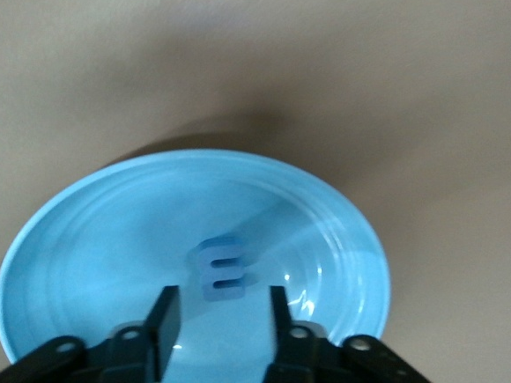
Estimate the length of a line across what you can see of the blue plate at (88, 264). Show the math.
Real size: about 17.9 cm
Edge pixels: (2, 266), (387, 266)
Size in pixels = 387 - 2 = 385 px
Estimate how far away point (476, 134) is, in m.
0.176
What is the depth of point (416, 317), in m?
0.224
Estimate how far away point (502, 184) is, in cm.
19.0
